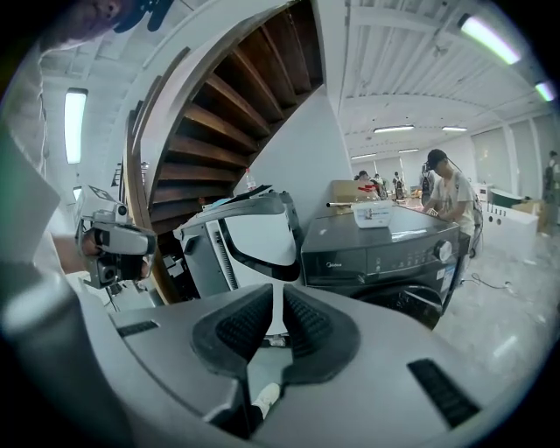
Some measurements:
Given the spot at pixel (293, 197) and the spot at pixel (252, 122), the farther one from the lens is the spot at pixel (293, 197).
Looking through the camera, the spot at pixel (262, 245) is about 2.1 ft away.
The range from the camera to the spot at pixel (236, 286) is 2.1 ft.
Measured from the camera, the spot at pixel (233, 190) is 6.7 ft away.
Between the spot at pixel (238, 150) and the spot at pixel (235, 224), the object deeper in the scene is the spot at pixel (238, 150).
